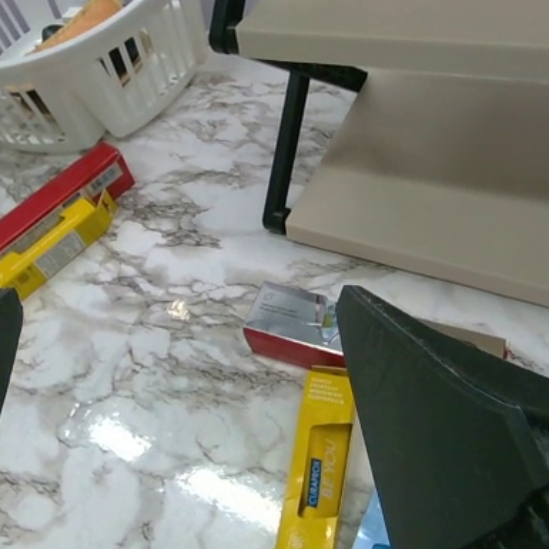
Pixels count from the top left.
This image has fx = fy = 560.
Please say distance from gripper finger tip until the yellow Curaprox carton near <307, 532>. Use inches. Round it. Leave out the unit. 11
